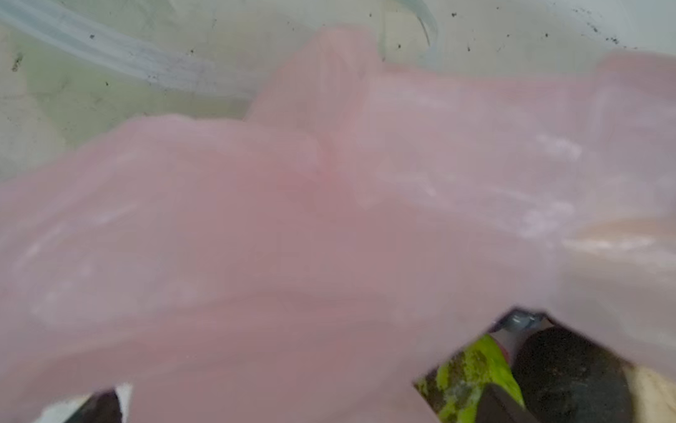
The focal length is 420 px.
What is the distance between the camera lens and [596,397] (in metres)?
0.225

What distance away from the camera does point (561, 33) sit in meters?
0.301

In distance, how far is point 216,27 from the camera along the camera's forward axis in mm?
210

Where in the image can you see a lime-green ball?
[469, 383]

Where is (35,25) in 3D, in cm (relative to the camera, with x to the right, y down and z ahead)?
(-14.1, -8.1, 17.9)

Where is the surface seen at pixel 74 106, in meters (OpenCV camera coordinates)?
(-0.123, -0.046, 0.183)

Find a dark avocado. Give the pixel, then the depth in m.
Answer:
(573, 396), 0.222 m

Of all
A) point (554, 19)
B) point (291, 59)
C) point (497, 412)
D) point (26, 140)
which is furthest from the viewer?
point (554, 19)

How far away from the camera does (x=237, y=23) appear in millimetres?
214

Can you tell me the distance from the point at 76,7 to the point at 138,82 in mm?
44

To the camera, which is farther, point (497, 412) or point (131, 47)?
point (131, 47)

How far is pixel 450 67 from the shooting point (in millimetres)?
263

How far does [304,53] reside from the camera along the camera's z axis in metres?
0.228

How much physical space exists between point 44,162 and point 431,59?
216mm

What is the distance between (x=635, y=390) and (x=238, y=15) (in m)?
0.276

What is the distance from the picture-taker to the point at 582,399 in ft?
0.732

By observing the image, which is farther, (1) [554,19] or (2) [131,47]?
(1) [554,19]

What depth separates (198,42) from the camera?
20.6 cm
